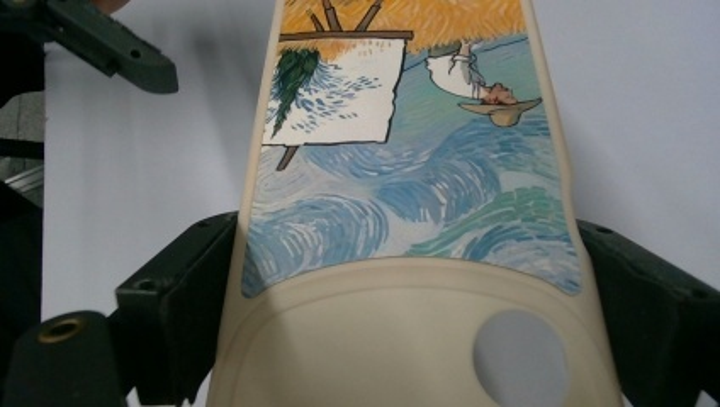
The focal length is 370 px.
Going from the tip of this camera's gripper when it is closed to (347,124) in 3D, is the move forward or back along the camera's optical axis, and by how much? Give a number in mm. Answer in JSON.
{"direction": "back", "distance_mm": 24}

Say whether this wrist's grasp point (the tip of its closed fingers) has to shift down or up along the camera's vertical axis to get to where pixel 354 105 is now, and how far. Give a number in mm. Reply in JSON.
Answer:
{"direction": "up", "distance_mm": 30}

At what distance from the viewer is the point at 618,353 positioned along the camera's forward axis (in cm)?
6.8

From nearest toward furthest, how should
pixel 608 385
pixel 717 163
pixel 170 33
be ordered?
pixel 608 385, pixel 717 163, pixel 170 33

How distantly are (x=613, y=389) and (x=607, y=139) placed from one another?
0.148 m

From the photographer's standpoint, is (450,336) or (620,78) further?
(620,78)

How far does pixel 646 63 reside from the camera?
0.620 feet

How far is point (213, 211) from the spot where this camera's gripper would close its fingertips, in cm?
12.6

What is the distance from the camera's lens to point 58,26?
13.1 centimetres

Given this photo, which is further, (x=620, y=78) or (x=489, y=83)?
(x=620, y=78)

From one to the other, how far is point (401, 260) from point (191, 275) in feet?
0.128

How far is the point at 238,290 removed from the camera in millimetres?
75

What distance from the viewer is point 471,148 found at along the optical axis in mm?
82

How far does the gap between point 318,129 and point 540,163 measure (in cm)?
5.1

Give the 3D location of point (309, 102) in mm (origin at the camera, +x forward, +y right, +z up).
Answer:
(93, -12, 25)

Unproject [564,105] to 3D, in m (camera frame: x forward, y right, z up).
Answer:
(0.188, 0.105, 0.050)

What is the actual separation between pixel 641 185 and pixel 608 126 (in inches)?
1.31

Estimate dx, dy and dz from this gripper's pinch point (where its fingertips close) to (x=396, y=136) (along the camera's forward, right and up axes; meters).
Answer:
(-0.027, 0.000, 0.022)

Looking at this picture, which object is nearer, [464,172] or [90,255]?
[464,172]

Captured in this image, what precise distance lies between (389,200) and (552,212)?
34 mm

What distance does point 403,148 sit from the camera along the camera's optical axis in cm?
8.4

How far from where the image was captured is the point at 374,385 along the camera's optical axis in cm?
6.5

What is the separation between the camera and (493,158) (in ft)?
0.265

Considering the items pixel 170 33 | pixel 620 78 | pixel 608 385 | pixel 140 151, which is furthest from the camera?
pixel 170 33

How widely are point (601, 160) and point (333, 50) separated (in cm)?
14.2

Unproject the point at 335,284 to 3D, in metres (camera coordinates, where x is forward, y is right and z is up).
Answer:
(0.073, -0.005, -0.016)

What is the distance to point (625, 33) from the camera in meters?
0.199
